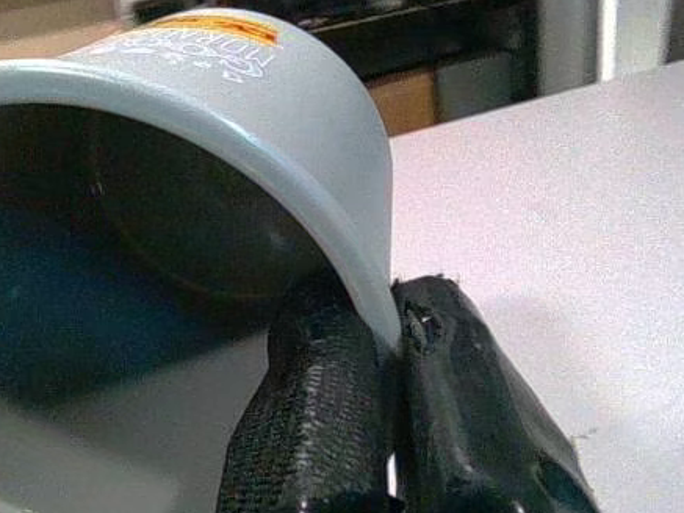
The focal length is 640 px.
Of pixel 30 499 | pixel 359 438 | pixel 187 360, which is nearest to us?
pixel 359 438

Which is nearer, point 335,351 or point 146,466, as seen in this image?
point 335,351

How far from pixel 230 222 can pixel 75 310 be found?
0.04 metres

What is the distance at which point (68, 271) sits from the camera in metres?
0.13

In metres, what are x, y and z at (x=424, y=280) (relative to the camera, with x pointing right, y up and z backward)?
(0.012, -0.003, -0.090)

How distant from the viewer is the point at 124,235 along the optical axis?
0.15 meters

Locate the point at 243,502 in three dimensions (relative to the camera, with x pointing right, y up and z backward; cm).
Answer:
(-0.9, -2.3, -6.1)

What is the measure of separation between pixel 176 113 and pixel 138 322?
79 millimetres

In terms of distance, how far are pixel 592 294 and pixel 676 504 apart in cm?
15.5

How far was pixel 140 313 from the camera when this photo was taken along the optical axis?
140 millimetres

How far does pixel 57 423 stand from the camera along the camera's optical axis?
109 millimetres

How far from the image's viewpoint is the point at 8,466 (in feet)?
0.32

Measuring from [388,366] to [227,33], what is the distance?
0.06m

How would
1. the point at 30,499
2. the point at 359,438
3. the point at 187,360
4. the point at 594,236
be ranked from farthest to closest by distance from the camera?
the point at 594,236 → the point at 187,360 → the point at 30,499 → the point at 359,438

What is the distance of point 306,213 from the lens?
0.243ft

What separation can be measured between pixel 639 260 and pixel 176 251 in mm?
348

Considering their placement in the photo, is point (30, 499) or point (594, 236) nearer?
point (30, 499)

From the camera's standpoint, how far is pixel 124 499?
0.10 metres

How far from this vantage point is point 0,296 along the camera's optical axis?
0.11 metres

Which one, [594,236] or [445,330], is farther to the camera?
[594,236]

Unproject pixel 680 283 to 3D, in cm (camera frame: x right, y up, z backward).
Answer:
(20.0, -1.6, -38.3)

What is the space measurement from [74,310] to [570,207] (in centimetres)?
43.9

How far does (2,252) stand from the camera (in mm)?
107
